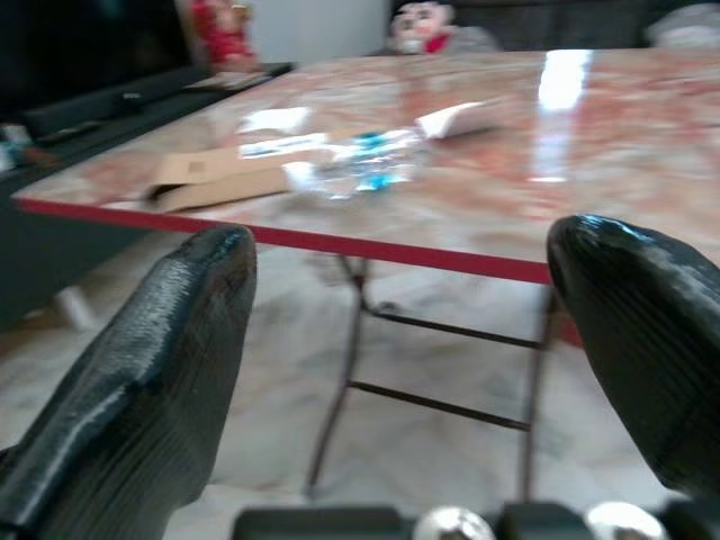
Q1. I want to know how far point (560, 172) is from the camera. Reply in plain English.
A1. Point (560, 172) is at a depth of 44.6cm.

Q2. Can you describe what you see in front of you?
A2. Between two black gripper fingers, I see a marble-patterned folding table with a red edge, holding a piece of cardboard, some crumpled clear plastic and white scraps, with a black screen to the left and a doll-like figure in the background.

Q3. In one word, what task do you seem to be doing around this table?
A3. Tidying

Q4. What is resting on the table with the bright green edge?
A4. The table's edge is red, not green.

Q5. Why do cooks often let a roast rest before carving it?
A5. Resting helps the meat hold on to its juices when it is cut.

